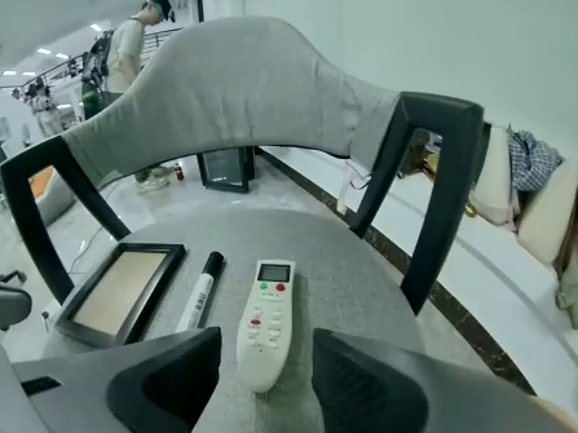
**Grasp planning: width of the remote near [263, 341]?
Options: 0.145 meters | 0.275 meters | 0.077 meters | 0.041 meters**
0.041 meters

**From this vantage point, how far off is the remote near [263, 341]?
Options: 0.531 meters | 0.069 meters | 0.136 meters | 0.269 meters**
0.136 meters

